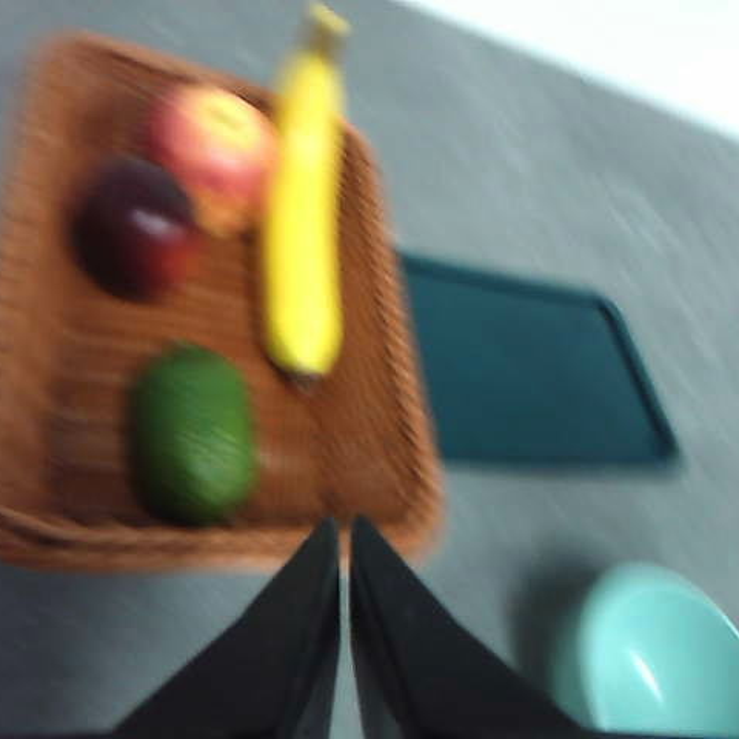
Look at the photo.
### With y pointing up, when moving the mouse from the avocado to the dark red fruit seen at (137, 237), is the vertical offset negative or positive?
positive

### Which way does the wicker basket seen at (37, 481) travel if it's shoved outward, away from the photo's middle, right or left?
left

### Would at least one of these be false in the camera view: 'the avocado is left of the gripper', 'the gripper is right of the avocado'?
no

### Is the dark red fruit seen at (137, 237) lost if only the right half of the frame is kept?
yes

### Looking at this photo's reflection in a mirror, which side of the picture is the avocado on, right or left?
right

